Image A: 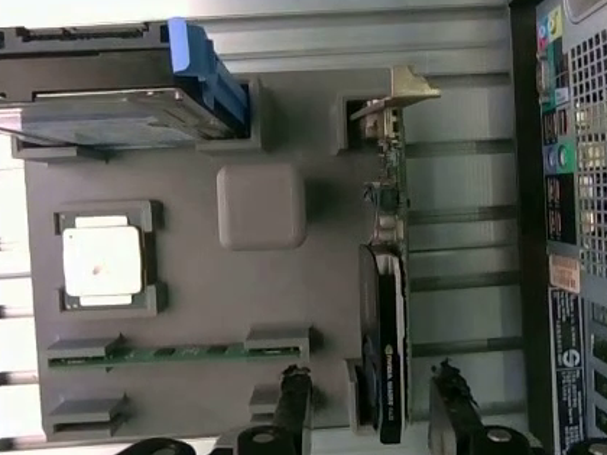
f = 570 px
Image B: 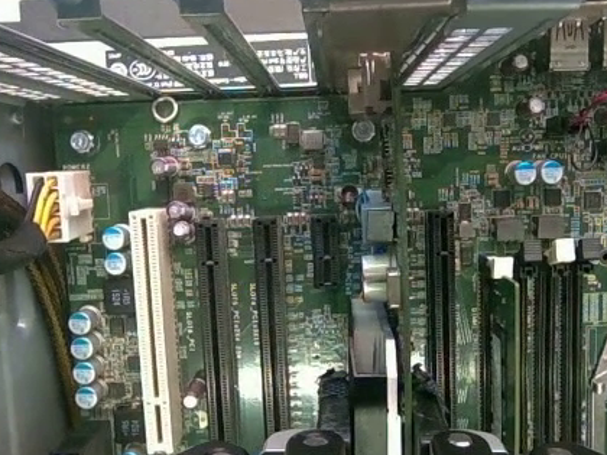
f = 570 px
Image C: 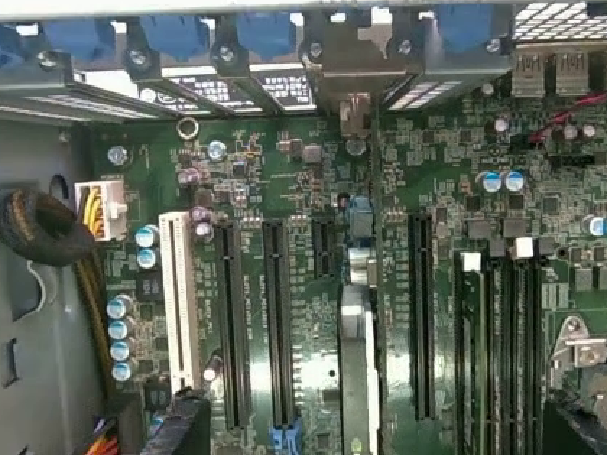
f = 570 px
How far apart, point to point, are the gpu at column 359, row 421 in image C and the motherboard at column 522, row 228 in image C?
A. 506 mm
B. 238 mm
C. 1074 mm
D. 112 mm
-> D
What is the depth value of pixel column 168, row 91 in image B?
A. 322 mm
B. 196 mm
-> B
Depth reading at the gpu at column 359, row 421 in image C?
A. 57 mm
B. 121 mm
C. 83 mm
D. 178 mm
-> D
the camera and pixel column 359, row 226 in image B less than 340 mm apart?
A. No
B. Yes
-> B
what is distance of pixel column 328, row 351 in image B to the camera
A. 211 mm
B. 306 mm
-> A
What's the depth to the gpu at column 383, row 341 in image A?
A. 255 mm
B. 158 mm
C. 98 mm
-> A
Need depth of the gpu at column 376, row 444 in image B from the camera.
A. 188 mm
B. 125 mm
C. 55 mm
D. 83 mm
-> B
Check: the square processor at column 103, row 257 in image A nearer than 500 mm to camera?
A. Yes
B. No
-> A
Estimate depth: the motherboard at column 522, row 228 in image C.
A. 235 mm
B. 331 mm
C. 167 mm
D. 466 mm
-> A
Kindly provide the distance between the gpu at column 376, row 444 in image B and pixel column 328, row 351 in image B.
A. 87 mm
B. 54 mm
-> A
